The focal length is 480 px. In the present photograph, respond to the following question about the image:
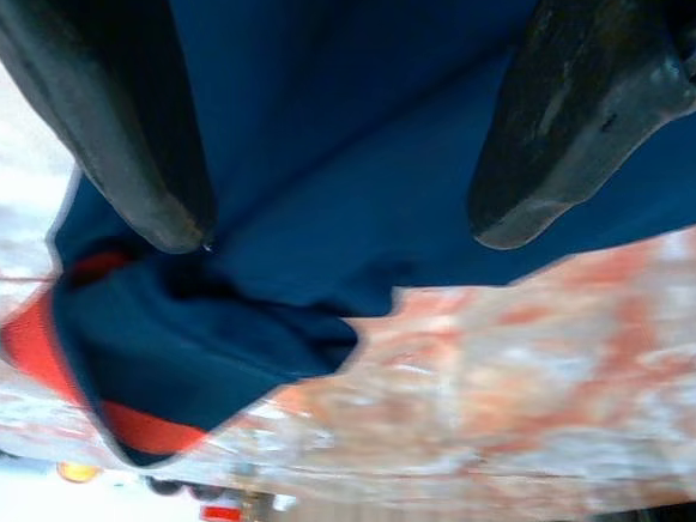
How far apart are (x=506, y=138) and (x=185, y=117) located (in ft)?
0.177

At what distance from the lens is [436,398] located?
1.189 feet

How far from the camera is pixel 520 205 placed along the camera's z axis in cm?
7.7

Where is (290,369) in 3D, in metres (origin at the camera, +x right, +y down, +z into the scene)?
(-0.026, 0.050, 0.217)

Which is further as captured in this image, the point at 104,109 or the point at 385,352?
the point at 385,352

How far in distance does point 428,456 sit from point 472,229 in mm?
484

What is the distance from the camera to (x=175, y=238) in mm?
84

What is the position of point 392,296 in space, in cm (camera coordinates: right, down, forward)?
(2.0, 1.6, 21.4)

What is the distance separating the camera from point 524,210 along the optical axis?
0.255 ft

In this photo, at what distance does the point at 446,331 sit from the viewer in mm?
254

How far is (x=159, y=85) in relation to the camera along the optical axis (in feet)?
0.223

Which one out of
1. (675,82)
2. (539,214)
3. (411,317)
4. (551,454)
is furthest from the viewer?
(551,454)

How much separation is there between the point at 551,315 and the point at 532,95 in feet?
0.650

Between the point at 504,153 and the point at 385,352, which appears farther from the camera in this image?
the point at 385,352

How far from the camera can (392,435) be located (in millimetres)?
459

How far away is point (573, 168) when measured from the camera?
2.57 inches

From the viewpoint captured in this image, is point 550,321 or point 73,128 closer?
point 73,128

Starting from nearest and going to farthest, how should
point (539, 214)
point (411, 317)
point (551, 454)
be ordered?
1. point (539, 214)
2. point (411, 317)
3. point (551, 454)

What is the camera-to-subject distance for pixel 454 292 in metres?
0.222

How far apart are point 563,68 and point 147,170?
0.058 m

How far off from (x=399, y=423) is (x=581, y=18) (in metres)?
0.402

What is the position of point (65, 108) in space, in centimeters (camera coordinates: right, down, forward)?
(-3.4, -1.8, 5.6)
